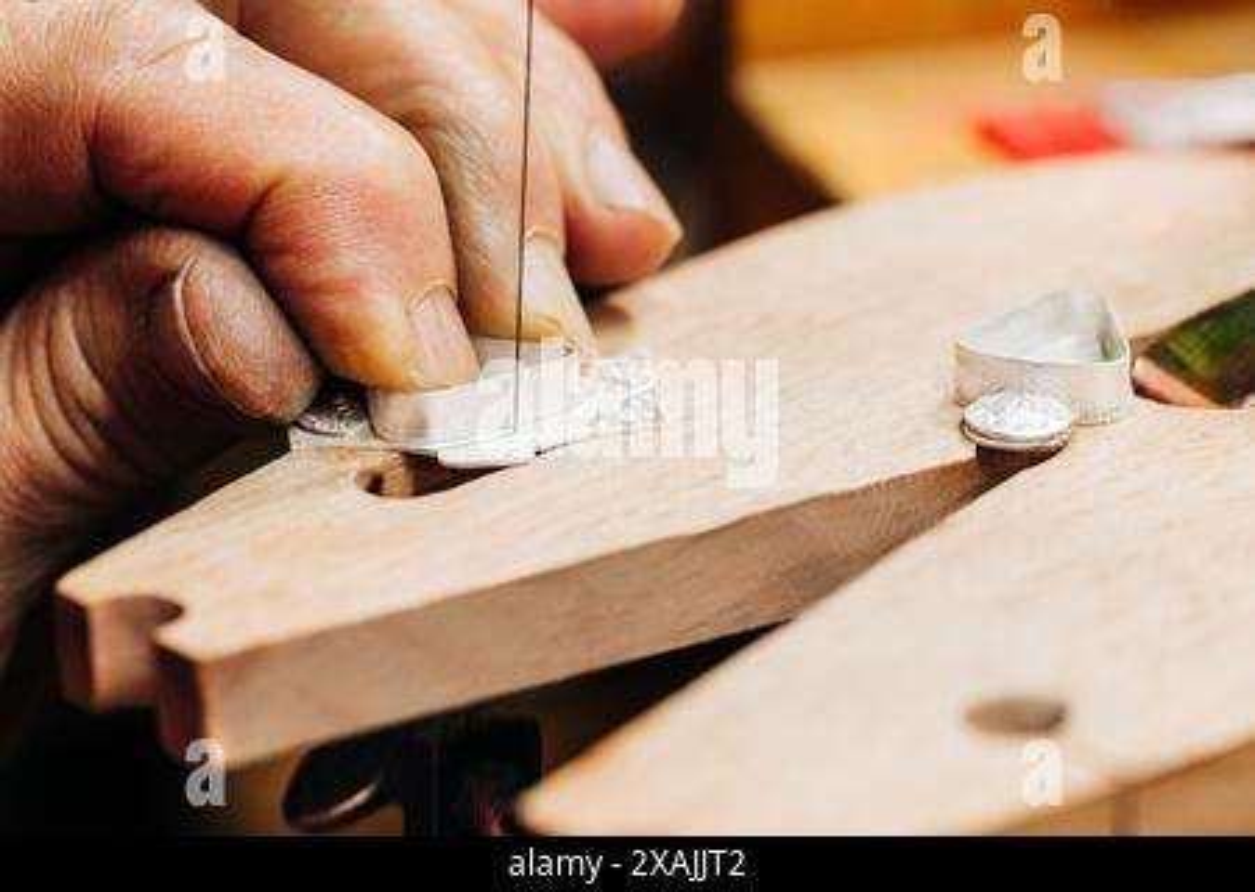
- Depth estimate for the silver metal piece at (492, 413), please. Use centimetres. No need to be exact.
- 34 cm
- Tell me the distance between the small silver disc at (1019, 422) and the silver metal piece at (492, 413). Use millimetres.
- 60 mm
